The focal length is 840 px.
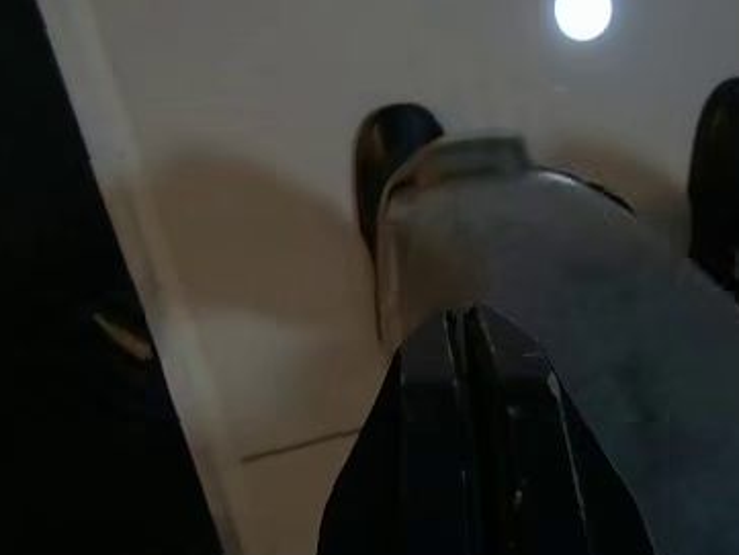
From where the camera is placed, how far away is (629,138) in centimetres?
61.9

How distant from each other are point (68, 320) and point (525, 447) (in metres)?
0.58

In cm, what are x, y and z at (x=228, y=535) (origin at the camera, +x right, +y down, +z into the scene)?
(-10.9, 20.0, 65.8)

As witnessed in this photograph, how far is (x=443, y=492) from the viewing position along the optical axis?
0.08 meters

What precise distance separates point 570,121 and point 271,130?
0.22 meters

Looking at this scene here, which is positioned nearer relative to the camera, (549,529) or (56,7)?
(549,529)

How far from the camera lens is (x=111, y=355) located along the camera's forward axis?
617 mm

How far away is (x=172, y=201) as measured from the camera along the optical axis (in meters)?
0.60

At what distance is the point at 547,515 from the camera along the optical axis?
7.1 cm

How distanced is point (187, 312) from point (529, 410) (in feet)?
1.82

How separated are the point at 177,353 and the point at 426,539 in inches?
22.40

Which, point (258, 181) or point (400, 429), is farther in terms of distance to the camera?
point (258, 181)

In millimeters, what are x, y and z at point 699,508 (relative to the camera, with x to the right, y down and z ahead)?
(44, 31, 109)

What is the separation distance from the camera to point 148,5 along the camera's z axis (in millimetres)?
567

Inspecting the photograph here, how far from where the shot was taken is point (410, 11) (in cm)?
58.5

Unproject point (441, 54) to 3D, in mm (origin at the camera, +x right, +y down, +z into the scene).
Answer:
(52, -160, 593)

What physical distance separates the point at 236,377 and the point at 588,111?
329 mm

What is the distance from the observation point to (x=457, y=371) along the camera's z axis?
9.2cm

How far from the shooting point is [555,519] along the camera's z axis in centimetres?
7.1

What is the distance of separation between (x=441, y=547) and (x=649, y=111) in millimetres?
601
